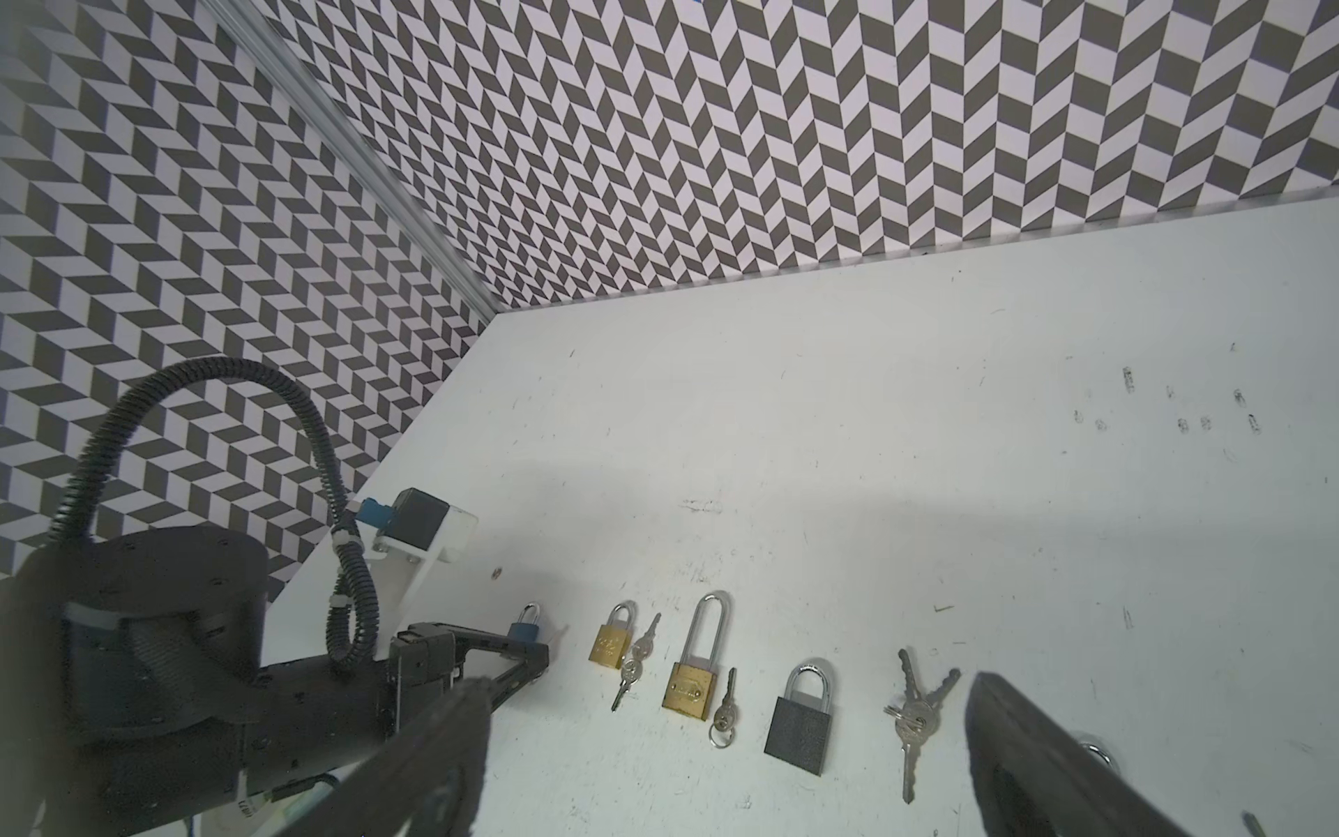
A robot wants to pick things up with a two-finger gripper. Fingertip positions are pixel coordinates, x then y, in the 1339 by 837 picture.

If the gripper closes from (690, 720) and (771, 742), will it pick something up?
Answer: No

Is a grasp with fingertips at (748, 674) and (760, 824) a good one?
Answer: No

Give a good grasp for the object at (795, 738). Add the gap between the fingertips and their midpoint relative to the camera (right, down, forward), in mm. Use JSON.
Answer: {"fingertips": [[759, 718], [852, 757]], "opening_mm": 54, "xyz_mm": [46, 153, 260]}

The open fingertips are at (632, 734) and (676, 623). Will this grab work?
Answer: No

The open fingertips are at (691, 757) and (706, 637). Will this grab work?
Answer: Yes

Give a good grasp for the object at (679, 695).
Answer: [[661, 677], [729, 702]]

